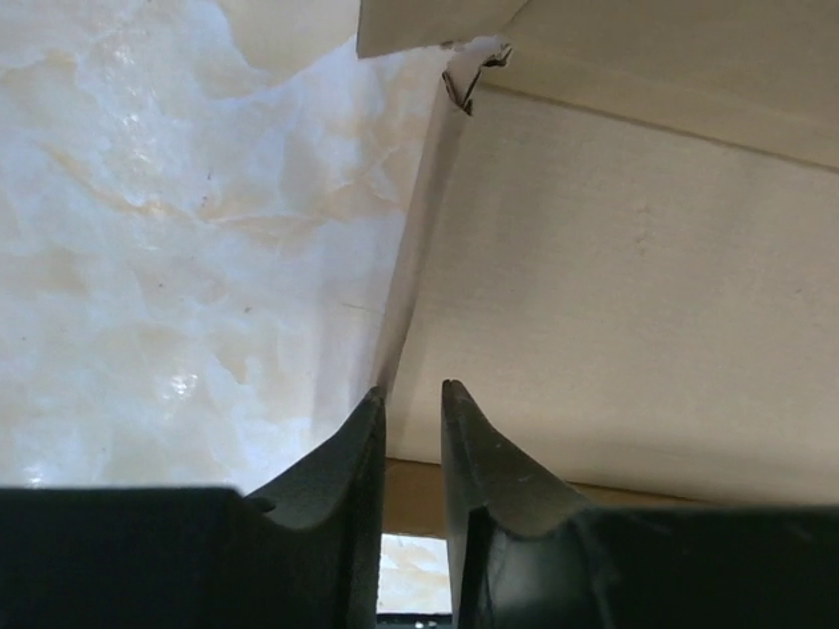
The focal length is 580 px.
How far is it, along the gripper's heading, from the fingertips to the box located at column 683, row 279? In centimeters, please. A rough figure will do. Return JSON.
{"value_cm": 4}

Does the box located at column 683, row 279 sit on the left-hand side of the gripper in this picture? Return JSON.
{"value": false}

